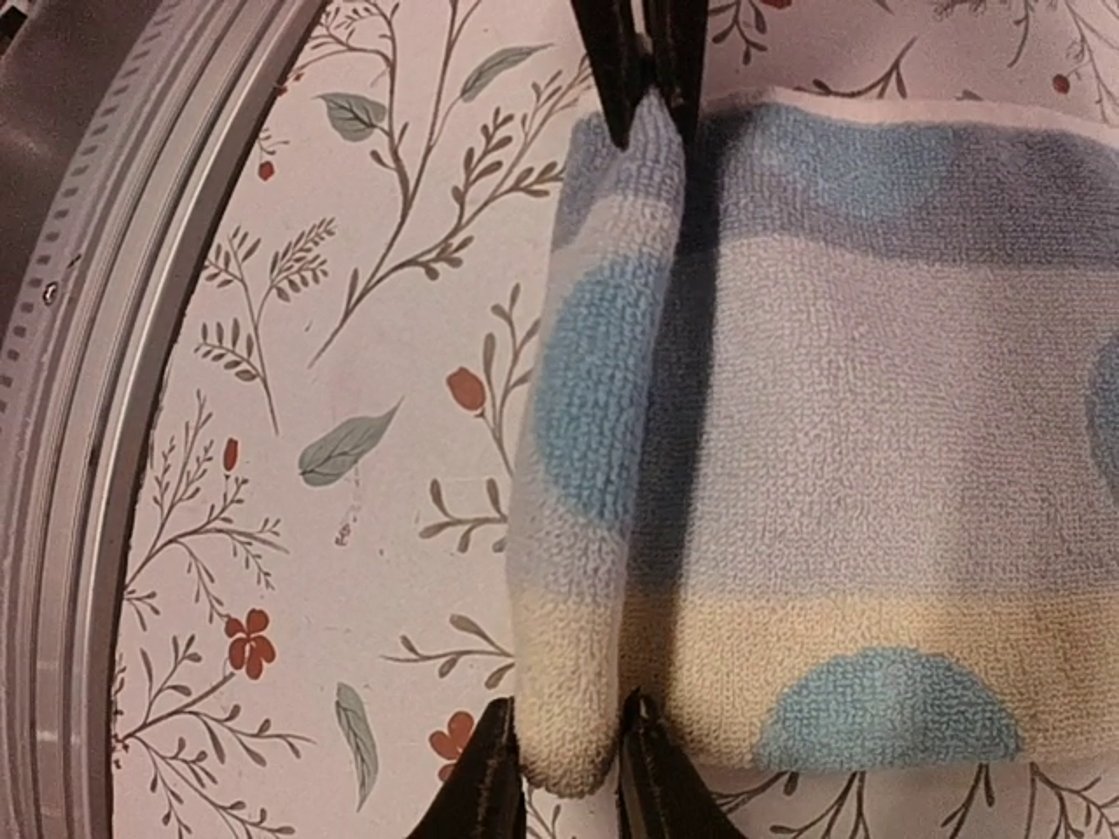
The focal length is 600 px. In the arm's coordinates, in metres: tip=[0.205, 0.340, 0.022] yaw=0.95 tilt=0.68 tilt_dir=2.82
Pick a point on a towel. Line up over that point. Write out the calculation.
Towel: at (813, 514)
Going straight down, the gripper lands at: (570, 720)
Gap right in the image ≈ 0.041 m
Gap up in the image ≈ 0.033 m
Image right, in the arm's axes = (cos(yaw), sin(yaw)) = (cos(0.95), sin(0.95)) = (0.582, 0.813)
Image up, in the arm's axes = (-sin(yaw), cos(yaw)) = (-0.813, 0.582)
Move = gap right × image right + gap up × image up = 0.041 × (0.582, 0.813) + 0.033 × (-0.813, 0.582) = (-0.003, 0.053) m
New position = tip + move = (0.205, 0.340) + (-0.003, 0.053) = (0.202, 0.393) m
Length of the move = √((-0.003)² + 0.053²) = 0.053 m
Already lined up (within 0.02 m)? 0.053 ≥ 0.02, so no
